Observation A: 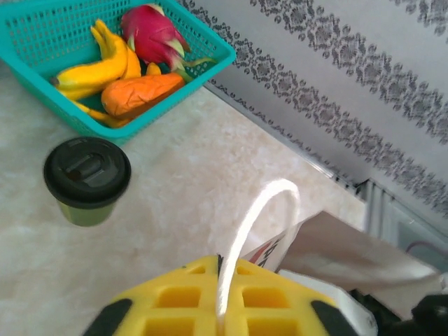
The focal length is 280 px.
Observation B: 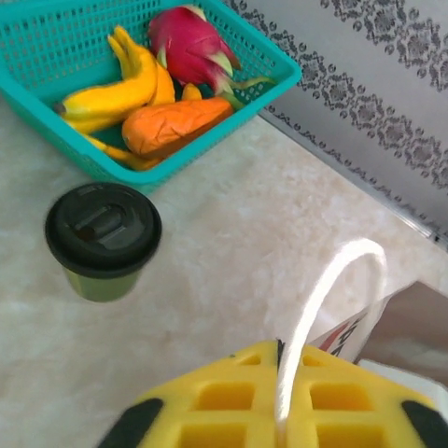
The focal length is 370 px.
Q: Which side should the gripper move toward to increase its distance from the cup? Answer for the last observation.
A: Right
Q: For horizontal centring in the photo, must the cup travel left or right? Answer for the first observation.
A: Right
